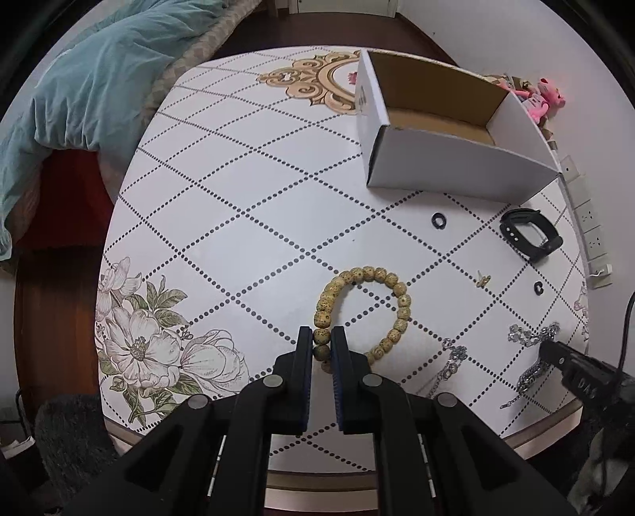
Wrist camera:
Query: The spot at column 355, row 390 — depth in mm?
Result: The spot at column 355, row 390 lies at roughly 73 mm from the camera.
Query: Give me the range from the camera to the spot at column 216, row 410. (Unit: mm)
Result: Measured from the camera, the spot at column 216, row 410 is 62 mm away.
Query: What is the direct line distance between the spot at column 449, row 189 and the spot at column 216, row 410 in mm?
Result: The 3D distance between the spot at column 449, row 189 and the spot at column 216, row 410 comes to 219 mm.
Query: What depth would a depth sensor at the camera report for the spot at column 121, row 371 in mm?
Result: Relative to the camera, the spot at column 121, row 371 sits at a depth of 148 mm.
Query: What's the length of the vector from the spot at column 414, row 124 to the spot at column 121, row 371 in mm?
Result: The real-world distance between the spot at column 414, row 124 and the spot at column 121, row 371 is approximately 368 mm.
